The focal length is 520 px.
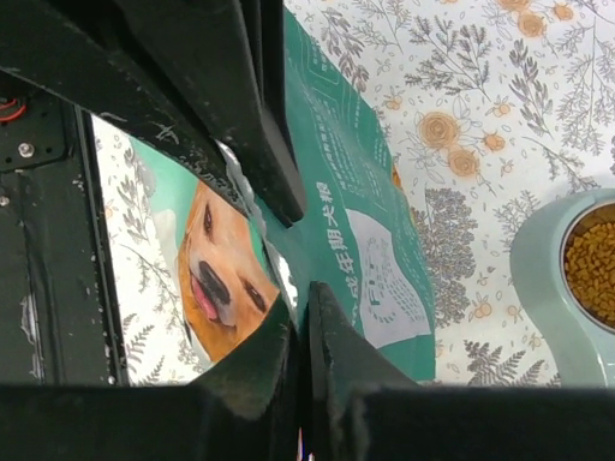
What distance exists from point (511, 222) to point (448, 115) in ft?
0.402

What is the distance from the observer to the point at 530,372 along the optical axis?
0.455 m

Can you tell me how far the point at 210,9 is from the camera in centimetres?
8.7

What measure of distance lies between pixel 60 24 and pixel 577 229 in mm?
468

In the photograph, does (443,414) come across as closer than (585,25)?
Yes

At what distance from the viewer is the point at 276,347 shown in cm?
9.5

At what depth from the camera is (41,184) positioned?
1.657 feet

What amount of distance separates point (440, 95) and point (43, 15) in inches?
19.30

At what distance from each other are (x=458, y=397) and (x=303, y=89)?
224 millimetres

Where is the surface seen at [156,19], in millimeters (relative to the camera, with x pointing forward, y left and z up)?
(86, 25, 35)

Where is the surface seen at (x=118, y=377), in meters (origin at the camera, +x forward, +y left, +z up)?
(0.460, 0.168, -0.130)

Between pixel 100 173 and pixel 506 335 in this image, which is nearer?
pixel 506 335

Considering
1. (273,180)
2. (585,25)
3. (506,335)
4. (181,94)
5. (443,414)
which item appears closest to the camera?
(443,414)

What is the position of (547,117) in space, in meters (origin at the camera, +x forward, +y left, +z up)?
(0.517, -0.240, 0.114)

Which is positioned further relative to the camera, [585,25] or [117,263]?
[585,25]

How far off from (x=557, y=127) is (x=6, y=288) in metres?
0.551

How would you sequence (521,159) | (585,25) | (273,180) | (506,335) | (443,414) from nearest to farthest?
(443,414), (273,180), (506,335), (521,159), (585,25)

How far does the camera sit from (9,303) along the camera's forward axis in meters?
0.474

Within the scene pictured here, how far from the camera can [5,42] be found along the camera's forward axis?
0.269ft

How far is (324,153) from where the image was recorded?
0.213 m

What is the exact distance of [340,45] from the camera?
54.0cm

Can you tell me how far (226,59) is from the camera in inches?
3.85

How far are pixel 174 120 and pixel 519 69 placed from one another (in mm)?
509
